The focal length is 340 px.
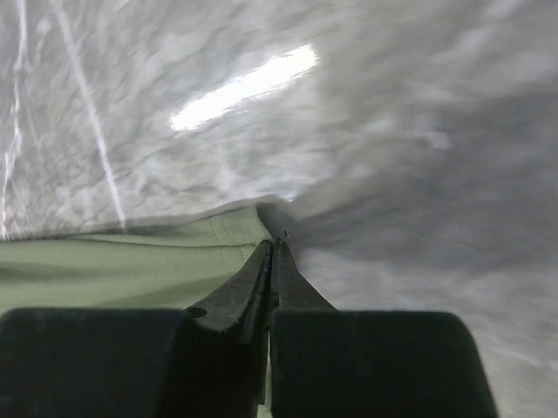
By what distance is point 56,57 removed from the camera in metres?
0.16

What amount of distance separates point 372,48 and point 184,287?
149 millimetres

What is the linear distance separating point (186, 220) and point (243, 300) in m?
0.10

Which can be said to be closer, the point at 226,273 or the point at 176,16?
the point at 176,16

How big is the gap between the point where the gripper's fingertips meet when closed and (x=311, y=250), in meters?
0.02

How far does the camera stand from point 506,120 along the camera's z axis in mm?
110

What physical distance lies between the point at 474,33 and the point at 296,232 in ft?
0.32

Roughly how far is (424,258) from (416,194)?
0.092ft

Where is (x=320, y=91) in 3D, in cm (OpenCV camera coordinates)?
(1.3, -4.2, 12.6)

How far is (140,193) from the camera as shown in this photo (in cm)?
17.6

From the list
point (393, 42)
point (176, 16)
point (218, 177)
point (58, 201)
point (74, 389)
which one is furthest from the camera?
point (58, 201)

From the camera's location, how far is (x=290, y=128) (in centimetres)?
13.5

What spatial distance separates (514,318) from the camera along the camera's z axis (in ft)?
0.45

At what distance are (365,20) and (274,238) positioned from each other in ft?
0.31

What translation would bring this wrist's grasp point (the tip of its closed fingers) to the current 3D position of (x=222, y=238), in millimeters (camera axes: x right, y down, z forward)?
(-25, -3, 16)

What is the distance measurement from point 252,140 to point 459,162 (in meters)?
0.08

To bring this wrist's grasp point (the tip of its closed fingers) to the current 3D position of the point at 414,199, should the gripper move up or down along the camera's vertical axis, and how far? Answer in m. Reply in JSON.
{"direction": "up", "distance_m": 0.021}

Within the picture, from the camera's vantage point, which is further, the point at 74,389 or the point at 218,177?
the point at 218,177

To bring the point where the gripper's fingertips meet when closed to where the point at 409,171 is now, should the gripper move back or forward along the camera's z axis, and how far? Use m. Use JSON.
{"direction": "back", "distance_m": 0.022}

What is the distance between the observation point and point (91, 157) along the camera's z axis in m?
0.18

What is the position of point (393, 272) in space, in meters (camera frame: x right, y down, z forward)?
(0.046, 0.028, 0.147)

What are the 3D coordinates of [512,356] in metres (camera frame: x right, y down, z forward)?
(0.097, 0.064, 0.145)

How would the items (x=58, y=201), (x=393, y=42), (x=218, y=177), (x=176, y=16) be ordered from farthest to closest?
(x=58, y=201) > (x=218, y=177) > (x=176, y=16) > (x=393, y=42)

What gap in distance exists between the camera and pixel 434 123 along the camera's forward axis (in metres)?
0.12

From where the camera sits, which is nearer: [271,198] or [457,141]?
[457,141]

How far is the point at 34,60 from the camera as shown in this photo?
0.535 ft

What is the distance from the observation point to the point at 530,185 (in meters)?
0.12
